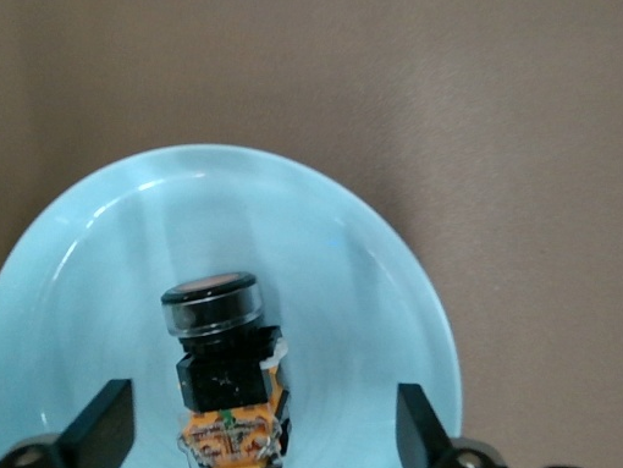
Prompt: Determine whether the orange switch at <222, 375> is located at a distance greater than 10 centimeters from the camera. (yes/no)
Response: yes

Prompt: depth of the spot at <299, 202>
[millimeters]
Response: approx. 175 millimeters

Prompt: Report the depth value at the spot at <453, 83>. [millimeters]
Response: approx. 178 millimeters

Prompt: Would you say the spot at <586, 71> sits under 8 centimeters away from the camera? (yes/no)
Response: no

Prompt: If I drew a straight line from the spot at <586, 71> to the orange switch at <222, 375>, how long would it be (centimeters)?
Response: approx. 17.1 centimeters

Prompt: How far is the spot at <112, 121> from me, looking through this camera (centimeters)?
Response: approx. 19.1 centimeters

